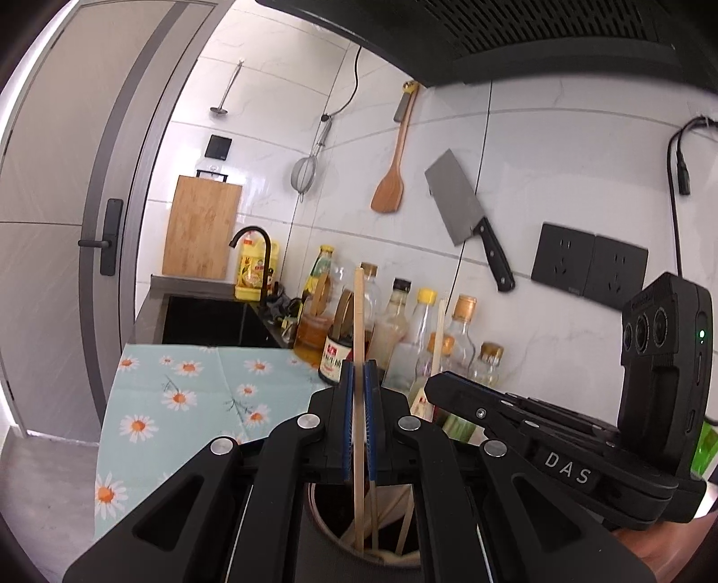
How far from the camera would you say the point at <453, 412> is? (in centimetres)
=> Seen from the camera, the point at <453, 412> lies at a depth of 13.7 cm.
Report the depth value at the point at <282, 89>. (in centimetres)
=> The image puts the point at <282, 89> at a depth of 83.8 cm.
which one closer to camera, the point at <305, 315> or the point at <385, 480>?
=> Between the point at <385, 480> and the point at <305, 315>, the nearer to the camera turns out to be the point at <385, 480>.
